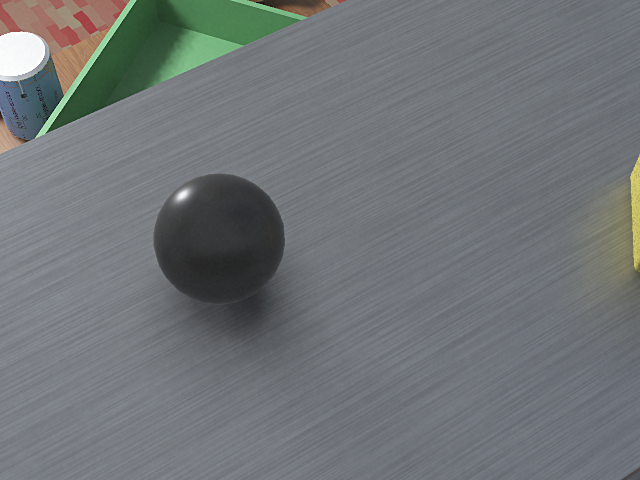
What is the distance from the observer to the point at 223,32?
127.0 cm

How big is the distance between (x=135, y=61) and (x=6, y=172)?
2.590ft

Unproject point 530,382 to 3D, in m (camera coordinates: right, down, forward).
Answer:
(0.090, 0.061, 0.437)

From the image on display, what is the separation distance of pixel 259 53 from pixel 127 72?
746 millimetres

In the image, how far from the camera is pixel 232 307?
457 mm

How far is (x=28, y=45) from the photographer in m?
1.129

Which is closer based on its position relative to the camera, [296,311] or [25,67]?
[296,311]

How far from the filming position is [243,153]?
504 mm

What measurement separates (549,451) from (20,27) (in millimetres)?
1974

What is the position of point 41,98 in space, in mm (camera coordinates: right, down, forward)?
(-312, -158, 1143)

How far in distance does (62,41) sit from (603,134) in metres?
1.813

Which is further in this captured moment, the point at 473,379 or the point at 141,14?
the point at 141,14

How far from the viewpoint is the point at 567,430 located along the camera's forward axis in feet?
1.395

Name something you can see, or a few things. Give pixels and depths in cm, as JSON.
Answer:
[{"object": "can", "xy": [27, 83], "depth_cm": 111.4}]

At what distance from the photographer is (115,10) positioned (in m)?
2.200

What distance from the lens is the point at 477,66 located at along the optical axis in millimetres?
536

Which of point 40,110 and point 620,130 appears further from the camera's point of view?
point 40,110

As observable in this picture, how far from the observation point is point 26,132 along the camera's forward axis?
3.869 ft
